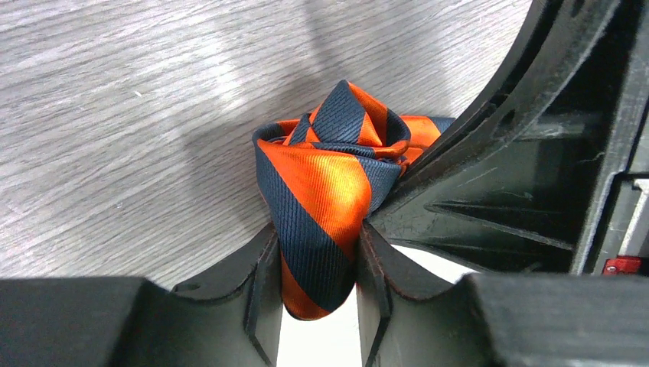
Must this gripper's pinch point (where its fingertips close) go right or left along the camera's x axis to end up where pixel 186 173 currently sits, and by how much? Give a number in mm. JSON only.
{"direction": "left", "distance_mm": 54}

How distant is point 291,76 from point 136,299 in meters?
0.126

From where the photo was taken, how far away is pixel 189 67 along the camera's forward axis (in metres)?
0.125

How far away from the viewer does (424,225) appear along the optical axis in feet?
0.439

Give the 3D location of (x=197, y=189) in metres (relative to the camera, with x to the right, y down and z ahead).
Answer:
(-0.053, 0.002, 0.138)

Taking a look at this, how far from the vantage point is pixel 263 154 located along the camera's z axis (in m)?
0.112

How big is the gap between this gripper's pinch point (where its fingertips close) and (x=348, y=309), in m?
0.082

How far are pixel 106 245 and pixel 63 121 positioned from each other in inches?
1.85

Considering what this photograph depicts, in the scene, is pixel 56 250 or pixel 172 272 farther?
pixel 172 272

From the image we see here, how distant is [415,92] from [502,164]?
95 mm

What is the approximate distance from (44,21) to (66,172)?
48mm

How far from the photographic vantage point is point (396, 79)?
178 millimetres

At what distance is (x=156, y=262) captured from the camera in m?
0.136

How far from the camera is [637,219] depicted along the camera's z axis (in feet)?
0.286

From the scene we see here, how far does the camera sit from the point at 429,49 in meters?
0.185

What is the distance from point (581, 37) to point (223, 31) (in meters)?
0.114

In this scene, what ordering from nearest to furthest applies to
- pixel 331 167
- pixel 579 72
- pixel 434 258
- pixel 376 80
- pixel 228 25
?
pixel 579 72, pixel 331 167, pixel 228 25, pixel 376 80, pixel 434 258

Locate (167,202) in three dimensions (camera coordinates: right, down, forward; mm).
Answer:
(-63, 7, 133)

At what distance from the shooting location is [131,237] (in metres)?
0.129

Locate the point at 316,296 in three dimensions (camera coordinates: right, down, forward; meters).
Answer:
(-0.003, 0.039, 0.116)

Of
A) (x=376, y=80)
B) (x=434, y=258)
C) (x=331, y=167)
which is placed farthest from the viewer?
(x=434, y=258)

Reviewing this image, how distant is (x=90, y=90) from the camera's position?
111mm

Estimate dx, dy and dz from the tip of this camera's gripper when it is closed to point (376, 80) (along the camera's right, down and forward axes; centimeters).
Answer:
(3.0, -7.2, 2.2)

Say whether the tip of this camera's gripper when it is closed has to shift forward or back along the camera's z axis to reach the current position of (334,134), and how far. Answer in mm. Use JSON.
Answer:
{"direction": "back", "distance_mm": 32}

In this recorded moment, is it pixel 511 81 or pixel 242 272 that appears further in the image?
pixel 511 81

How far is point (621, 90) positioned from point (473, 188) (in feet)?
0.167

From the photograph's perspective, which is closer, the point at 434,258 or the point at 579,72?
the point at 579,72
